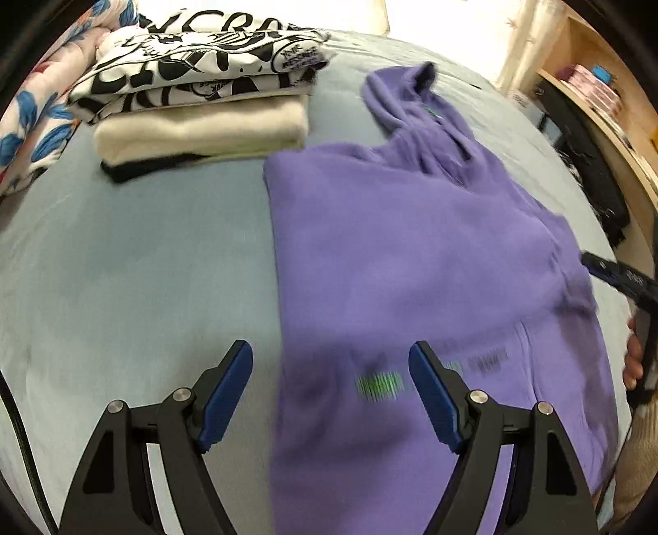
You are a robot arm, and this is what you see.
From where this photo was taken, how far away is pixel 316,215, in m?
0.206m
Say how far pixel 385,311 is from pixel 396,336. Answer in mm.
20mm
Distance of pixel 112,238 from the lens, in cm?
18.1cm
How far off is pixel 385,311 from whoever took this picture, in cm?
17.8cm
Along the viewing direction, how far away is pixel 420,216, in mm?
230mm
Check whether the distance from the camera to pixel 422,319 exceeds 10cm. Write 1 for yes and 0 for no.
1
